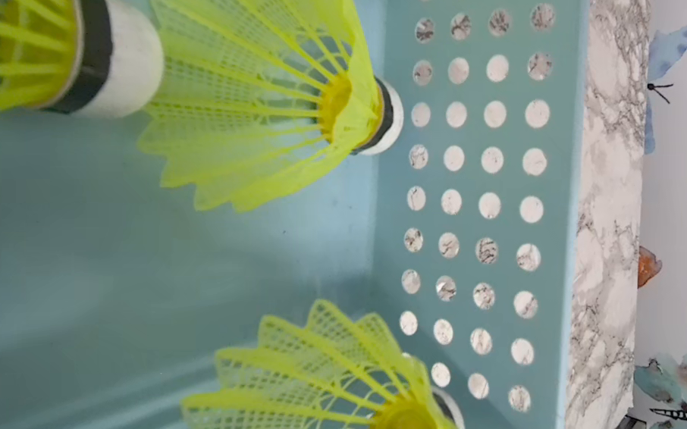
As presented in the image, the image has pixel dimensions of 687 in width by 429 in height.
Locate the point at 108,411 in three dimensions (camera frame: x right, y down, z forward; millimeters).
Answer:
(-58, 47, 149)

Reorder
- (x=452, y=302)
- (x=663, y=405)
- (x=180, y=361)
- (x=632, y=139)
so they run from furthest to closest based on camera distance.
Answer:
(x=663, y=405)
(x=632, y=139)
(x=452, y=302)
(x=180, y=361)

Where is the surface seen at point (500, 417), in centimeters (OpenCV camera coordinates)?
(5.6, 6.6, 17.4)

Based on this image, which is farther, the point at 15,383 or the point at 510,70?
the point at 510,70

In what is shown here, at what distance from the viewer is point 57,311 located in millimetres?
138

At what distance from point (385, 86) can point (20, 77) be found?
0.319ft

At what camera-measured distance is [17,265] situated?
132 mm

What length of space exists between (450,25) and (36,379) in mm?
154

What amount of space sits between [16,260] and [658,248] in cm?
60.0

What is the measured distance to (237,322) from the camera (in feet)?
0.570

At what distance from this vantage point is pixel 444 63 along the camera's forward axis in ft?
0.599

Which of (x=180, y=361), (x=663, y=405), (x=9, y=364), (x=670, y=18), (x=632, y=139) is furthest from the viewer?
(x=663, y=405)

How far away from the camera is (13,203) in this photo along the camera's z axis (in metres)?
0.129

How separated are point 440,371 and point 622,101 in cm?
36.0

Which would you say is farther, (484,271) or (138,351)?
(484,271)

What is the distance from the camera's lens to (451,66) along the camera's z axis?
181 mm

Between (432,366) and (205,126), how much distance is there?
114 mm

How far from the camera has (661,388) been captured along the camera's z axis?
55.1cm

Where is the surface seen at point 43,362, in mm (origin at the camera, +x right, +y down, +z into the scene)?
(-67, 32, 138)

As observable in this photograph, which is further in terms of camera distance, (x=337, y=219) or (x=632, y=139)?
(x=632, y=139)

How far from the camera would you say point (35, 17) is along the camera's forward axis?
10.3 cm

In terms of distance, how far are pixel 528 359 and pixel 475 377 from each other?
2.3 cm

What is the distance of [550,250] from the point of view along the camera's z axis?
6.31 inches
